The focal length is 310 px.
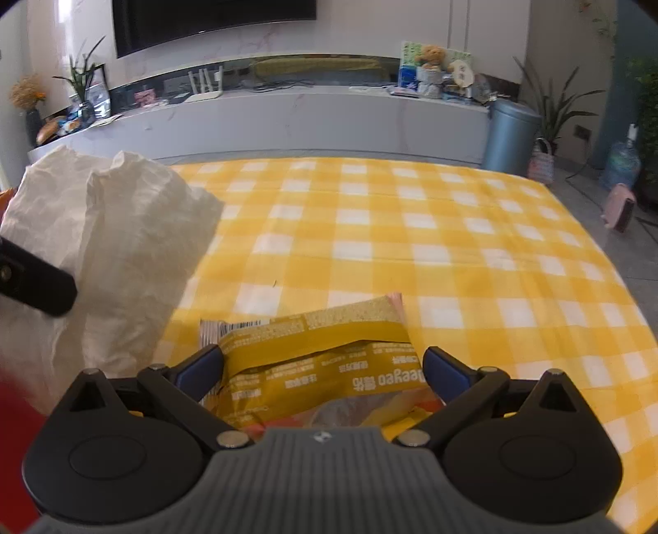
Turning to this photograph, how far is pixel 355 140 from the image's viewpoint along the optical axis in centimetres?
142.0

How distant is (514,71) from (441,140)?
0.717m

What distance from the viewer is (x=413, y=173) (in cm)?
34.9

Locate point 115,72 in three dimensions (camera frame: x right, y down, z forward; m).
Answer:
(-1.348, -1.320, 1.303)

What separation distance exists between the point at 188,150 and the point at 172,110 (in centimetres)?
25.1

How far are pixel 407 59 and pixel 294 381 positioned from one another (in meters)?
1.718

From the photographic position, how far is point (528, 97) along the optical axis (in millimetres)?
1316

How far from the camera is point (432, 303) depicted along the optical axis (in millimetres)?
200

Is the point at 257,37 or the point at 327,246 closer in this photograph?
the point at 327,246

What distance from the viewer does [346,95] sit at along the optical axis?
126.6cm

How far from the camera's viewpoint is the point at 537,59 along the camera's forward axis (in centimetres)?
113.4

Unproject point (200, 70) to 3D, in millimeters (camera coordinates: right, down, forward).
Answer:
(-696, -1154, 1332)

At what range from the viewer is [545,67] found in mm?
1153

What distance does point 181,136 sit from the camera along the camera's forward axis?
4.660ft

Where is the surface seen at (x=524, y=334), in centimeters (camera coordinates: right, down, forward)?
(13.8, 4.0, 17.8)

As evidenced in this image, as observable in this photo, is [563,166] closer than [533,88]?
No

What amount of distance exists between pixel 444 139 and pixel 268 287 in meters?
1.495

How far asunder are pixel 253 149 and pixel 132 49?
41.10 inches

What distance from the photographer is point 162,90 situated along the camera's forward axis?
1.440 meters

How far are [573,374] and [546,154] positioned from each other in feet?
5.367

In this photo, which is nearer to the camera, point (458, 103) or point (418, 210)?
point (418, 210)

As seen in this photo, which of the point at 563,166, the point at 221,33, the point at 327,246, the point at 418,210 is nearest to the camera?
the point at 327,246

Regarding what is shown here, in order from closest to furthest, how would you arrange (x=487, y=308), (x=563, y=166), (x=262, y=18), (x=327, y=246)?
(x=487, y=308) < (x=327, y=246) < (x=262, y=18) < (x=563, y=166)
